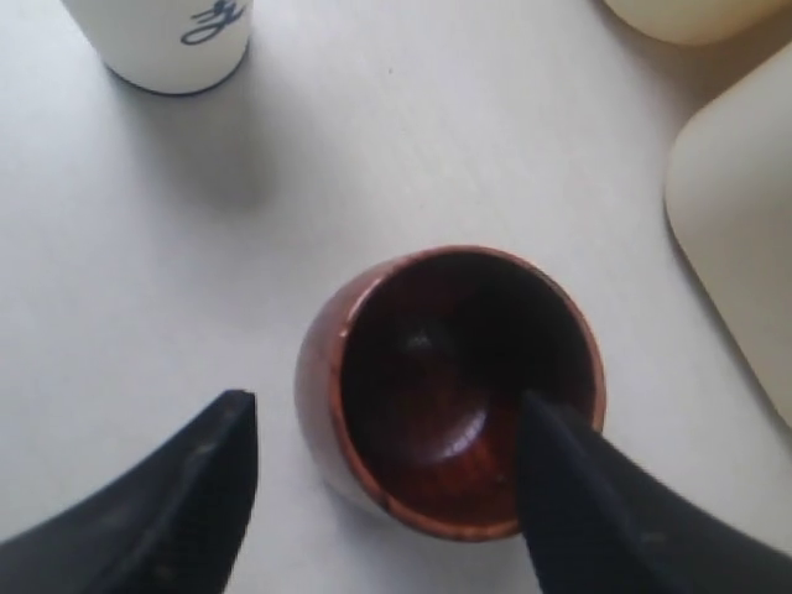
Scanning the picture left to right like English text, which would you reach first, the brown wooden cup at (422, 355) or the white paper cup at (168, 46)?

The white paper cup.

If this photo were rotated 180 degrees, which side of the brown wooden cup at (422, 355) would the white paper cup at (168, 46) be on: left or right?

Right.

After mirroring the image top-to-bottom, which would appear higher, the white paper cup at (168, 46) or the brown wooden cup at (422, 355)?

The brown wooden cup.

